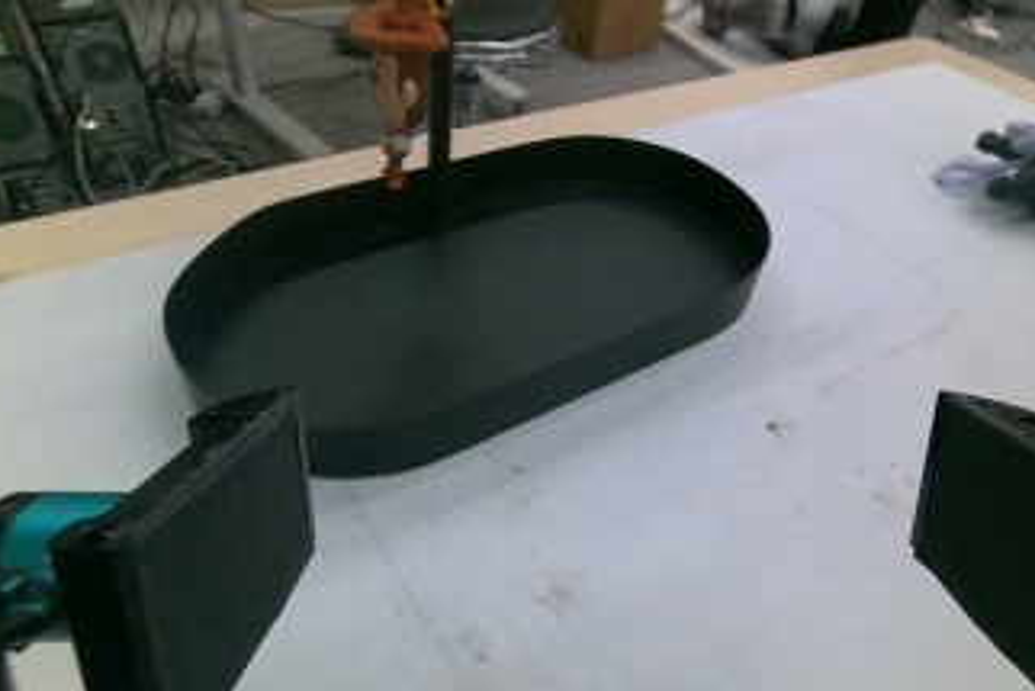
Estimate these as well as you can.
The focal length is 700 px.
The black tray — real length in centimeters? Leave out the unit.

28.8

